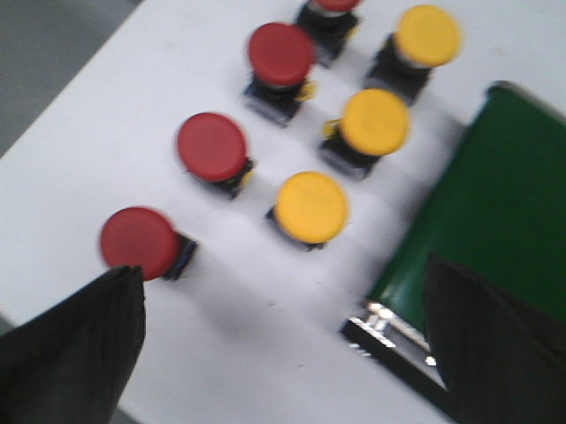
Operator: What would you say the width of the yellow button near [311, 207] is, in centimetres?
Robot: about 3.7 cm
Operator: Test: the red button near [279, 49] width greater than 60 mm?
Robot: no
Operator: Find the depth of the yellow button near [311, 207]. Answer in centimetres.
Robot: about 22.4 cm
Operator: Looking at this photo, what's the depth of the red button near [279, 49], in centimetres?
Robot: about 24.1 cm
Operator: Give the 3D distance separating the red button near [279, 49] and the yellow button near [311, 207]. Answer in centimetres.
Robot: about 9.0 cm
